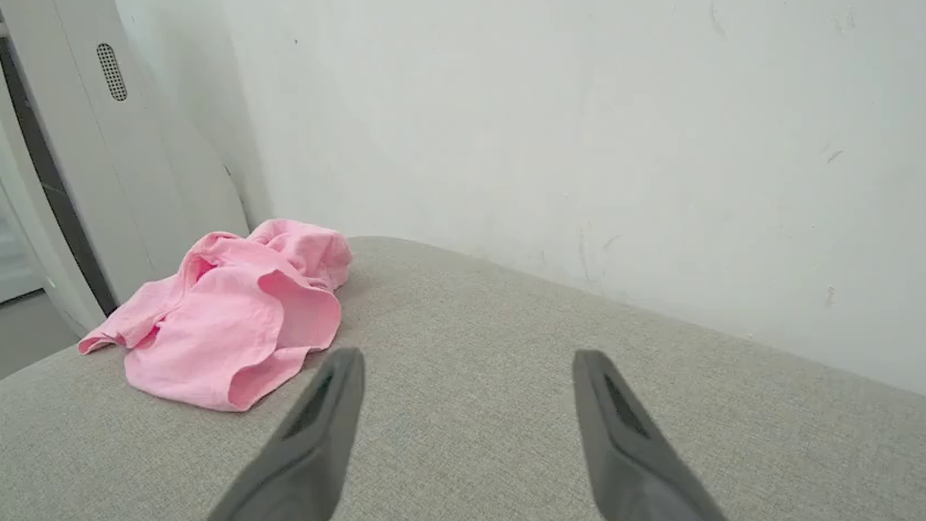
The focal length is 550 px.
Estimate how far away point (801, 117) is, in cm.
45.4
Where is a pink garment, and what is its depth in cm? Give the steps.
Location: (222, 326)
Opposite edges: (142, 390), (340, 234)
Apparent size = √((340 − 142)² + (390 − 234)²) = 252 px
Physical size ≈ 19.4 cm
Distance = focal length × physical size ÷ apparent size = 550 × 19.4 ÷ 252 = 42.3 cm
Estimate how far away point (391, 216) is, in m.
0.877
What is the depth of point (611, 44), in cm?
53.6
